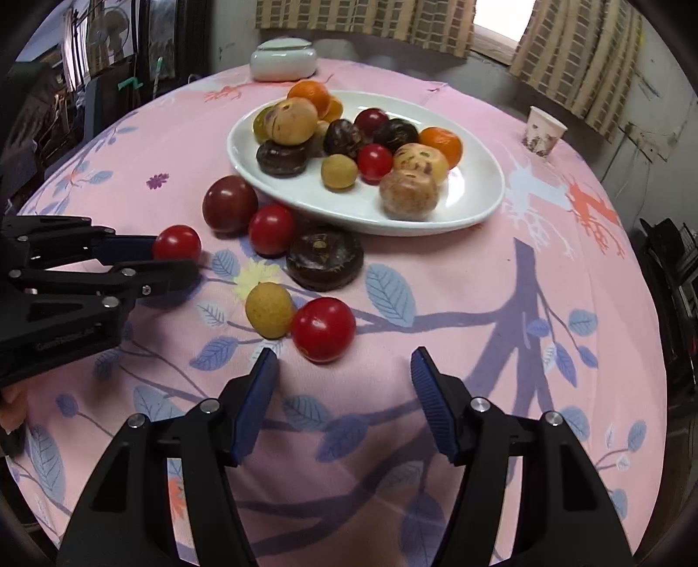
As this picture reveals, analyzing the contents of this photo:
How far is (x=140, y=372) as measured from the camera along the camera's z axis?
11.1cm

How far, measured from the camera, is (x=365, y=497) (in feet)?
0.310

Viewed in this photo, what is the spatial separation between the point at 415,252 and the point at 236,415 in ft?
0.490

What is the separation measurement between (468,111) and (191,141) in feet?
1.529

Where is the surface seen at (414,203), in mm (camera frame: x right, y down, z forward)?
(45, -53, 164)

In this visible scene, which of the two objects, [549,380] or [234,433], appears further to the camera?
[549,380]

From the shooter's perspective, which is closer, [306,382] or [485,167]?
[306,382]

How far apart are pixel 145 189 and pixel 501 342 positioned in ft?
1.062

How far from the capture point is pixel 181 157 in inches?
8.86

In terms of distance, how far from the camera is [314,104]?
20.5 centimetres

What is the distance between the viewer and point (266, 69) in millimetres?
369

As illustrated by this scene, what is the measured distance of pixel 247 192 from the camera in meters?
0.154

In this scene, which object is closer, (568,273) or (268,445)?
(268,445)

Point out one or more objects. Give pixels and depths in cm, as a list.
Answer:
- yellow round fruit (269, 310): 12.5 cm
- red tomato (323, 329): 11.9 cm

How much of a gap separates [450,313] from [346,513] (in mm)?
127

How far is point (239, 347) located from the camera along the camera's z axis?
0.130 m

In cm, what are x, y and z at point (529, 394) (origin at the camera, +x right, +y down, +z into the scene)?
(11.5, 6.8, 12.8)

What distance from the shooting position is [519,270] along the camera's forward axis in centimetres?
18.4
